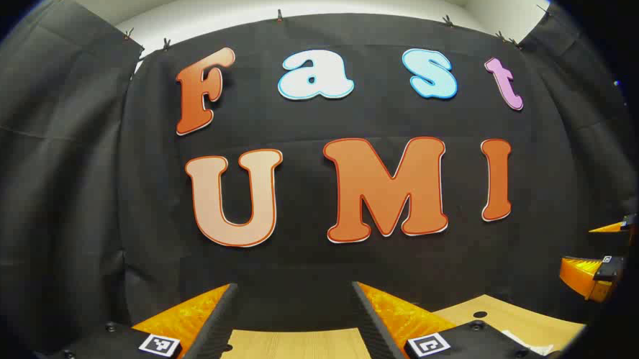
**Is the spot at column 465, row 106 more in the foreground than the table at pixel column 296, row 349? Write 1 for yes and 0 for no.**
0

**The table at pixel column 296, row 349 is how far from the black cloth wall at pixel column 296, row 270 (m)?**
~0.308m

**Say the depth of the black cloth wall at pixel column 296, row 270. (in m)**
~0.687m

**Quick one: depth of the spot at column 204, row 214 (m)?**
~0.676m

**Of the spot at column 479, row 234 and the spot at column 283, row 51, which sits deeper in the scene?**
The spot at column 283, row 51

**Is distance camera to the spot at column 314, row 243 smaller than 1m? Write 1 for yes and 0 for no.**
1

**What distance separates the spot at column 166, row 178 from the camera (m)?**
~0.677m

